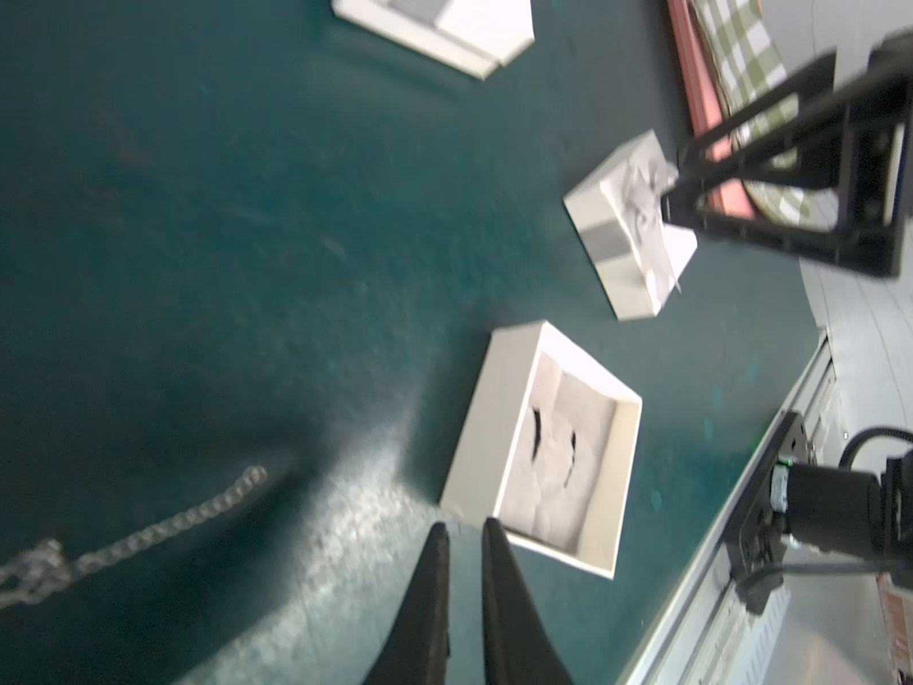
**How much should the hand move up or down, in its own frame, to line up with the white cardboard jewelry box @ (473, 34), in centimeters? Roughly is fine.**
up by 12

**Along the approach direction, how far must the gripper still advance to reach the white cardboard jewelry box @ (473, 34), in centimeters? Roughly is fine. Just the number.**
12

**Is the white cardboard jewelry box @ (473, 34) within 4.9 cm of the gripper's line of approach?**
nope

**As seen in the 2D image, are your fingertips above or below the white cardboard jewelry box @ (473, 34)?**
below

